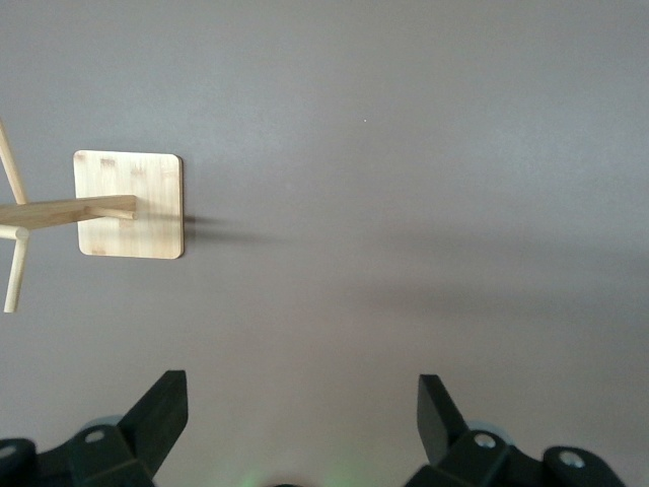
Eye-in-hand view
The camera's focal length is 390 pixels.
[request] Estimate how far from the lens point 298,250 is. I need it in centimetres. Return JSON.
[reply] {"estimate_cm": 61.7}
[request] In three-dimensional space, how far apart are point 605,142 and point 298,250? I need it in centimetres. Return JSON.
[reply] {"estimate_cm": 49.3}
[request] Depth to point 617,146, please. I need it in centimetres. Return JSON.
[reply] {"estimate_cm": 58.8}
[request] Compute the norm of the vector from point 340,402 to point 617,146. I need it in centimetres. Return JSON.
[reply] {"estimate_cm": 59.1}
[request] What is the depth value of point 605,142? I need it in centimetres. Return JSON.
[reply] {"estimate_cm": 58.7}
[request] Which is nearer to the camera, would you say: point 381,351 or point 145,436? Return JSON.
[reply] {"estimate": "point 145,436"}
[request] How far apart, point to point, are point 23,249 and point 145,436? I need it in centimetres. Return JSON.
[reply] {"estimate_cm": 36.1}
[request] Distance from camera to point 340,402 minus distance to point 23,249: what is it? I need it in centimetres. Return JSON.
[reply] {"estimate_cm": 28.1}
